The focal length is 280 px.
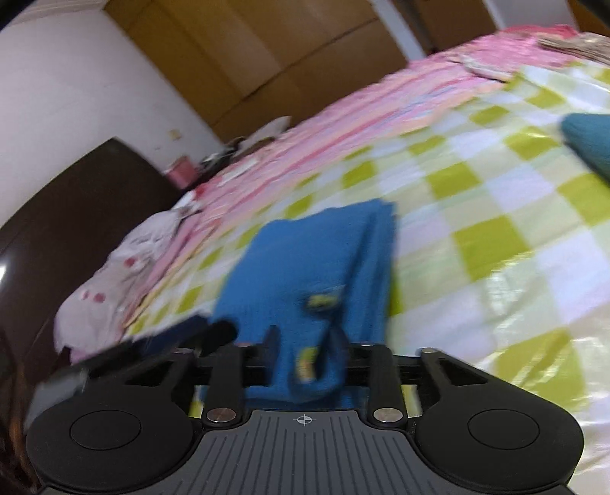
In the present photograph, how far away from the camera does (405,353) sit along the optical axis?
180 millimetres

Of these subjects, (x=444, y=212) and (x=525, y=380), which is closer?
(x=525, y=380)

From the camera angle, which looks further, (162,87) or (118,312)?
(162,87)

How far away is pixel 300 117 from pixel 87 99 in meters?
1.602

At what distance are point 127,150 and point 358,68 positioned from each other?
167.4 cm

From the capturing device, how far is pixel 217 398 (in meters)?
0.062

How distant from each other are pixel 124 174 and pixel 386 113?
1310 millimetres

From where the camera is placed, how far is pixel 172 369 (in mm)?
73

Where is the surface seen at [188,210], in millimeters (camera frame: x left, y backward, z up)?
(433, -981, 193)

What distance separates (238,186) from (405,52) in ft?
5.888

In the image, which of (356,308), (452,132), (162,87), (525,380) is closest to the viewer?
(525,380)

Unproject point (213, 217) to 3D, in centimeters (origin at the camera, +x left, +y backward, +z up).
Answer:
(30.0, -88.2, 14.8)

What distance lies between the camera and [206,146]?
2104mm

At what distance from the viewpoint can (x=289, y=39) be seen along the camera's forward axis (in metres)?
1.614

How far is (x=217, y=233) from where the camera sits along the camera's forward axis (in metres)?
0.691

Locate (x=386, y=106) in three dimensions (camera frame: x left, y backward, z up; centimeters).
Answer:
(-20.2, -61.6, 39.1)

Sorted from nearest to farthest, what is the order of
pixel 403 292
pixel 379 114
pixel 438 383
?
pixel 438 383
pixel 403 292
pixel 379 114

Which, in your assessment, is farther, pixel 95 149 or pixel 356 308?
pixel 95 149

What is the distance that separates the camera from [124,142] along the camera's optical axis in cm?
129.5

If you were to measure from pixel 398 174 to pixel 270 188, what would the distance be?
405 millimetres

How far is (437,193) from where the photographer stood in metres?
0.268

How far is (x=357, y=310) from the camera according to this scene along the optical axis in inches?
7.65

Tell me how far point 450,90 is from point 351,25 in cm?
170.7
